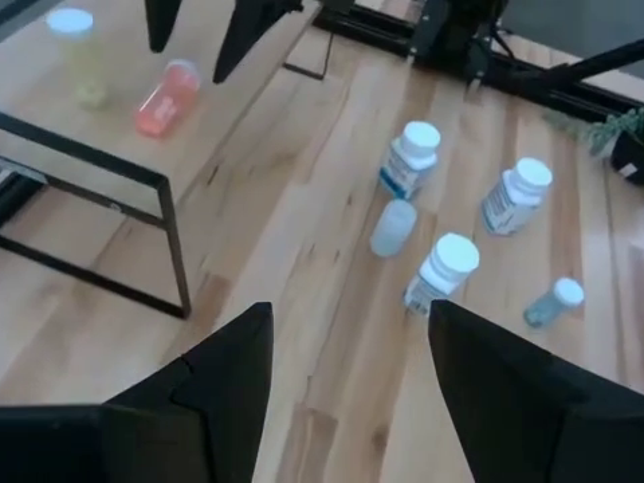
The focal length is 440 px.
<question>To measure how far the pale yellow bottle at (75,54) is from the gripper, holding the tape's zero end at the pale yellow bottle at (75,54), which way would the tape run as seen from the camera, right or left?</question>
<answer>right</answer>
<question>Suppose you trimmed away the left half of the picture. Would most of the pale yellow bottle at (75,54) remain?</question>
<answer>no</answer>
